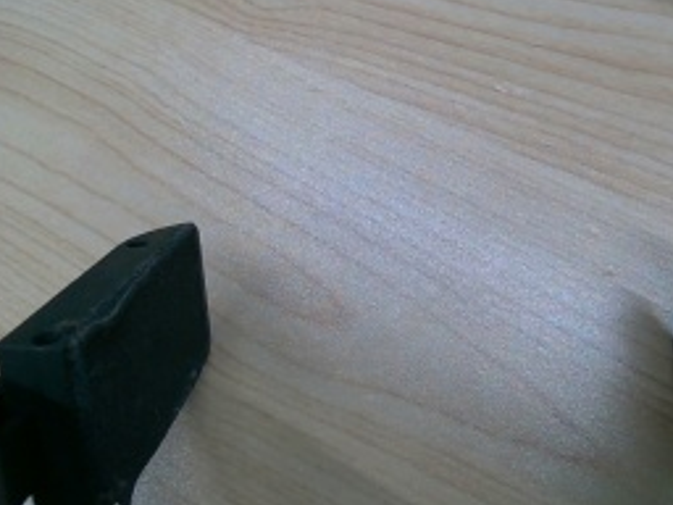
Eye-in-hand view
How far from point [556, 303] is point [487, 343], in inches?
0.6 in
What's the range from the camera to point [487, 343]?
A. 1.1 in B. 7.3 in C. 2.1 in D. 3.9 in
D
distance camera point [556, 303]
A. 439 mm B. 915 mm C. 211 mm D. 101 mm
D
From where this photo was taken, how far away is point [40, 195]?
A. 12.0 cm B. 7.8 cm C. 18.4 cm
A
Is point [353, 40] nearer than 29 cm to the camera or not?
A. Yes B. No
A
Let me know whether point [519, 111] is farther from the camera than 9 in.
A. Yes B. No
B
